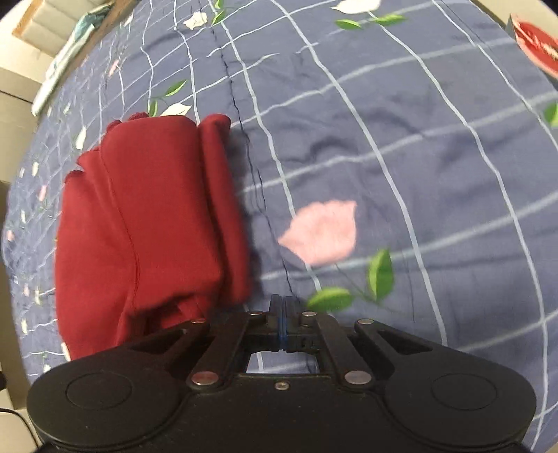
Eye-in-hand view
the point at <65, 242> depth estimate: 22.6cm.
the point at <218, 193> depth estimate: 17.2cm.
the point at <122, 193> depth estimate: 18.8cm.
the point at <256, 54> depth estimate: 21.0cm.
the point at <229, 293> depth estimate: 16.5cm.
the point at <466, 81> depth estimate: 13.0cm.
